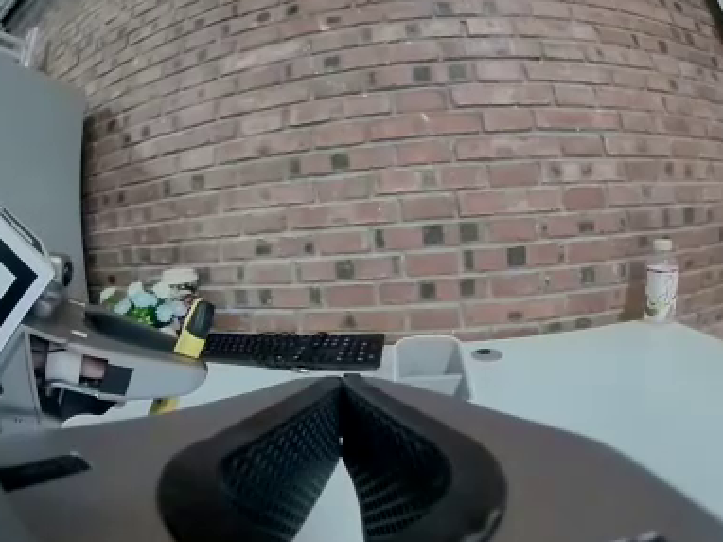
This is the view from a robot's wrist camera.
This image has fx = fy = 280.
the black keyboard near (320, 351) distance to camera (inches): 20.4
